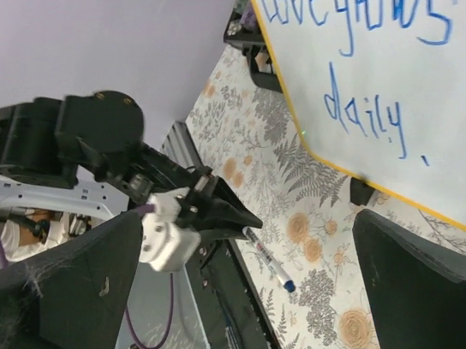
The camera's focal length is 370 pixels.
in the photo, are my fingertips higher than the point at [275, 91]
No.
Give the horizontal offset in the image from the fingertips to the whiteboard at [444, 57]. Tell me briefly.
Something like 0.122 meters right.
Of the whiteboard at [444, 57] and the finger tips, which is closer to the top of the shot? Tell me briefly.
The whiteboard at [444, 57] is closer to the top edge than the finger tips.
